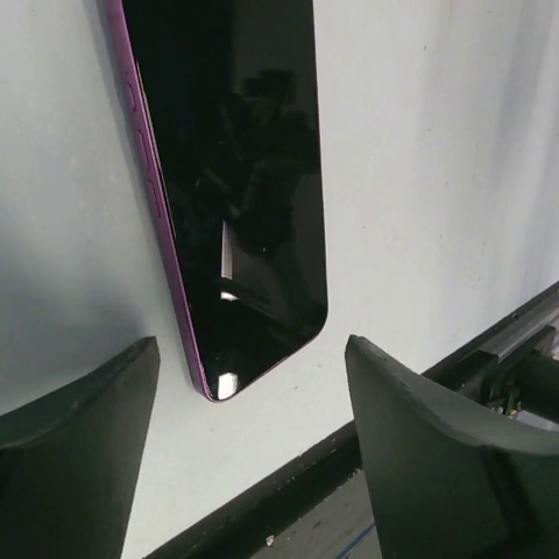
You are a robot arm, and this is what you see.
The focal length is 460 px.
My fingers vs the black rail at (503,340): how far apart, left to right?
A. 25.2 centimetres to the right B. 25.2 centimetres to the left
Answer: A. 25.2 centimetres to the right
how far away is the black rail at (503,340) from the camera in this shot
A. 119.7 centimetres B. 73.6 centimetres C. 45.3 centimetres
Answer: C. 45.3 centimetres
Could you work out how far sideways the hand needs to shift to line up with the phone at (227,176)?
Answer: 0.7 centimetres to the left
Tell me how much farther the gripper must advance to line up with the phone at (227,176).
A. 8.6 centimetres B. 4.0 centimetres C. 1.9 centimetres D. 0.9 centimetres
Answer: B. 4.0 centimetres
